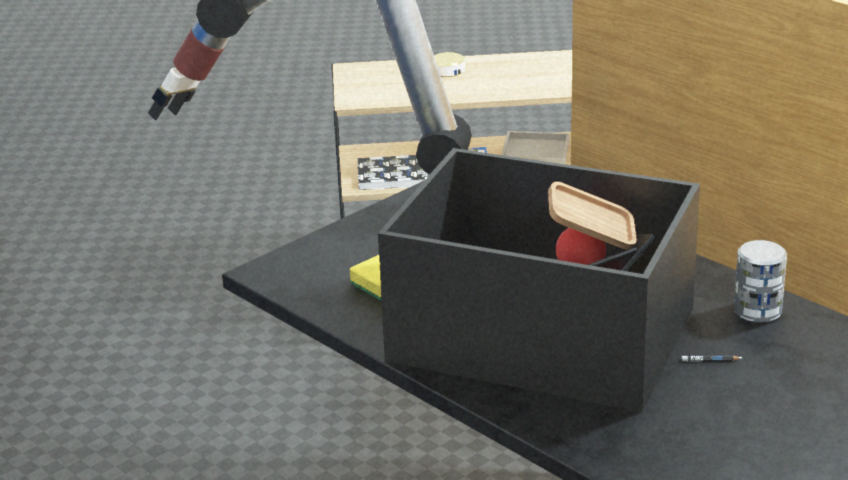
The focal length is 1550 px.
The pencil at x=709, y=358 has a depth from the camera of 231 centimeters.
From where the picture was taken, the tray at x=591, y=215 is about 233 centimeters away.
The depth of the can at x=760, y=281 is 236 centimeters.
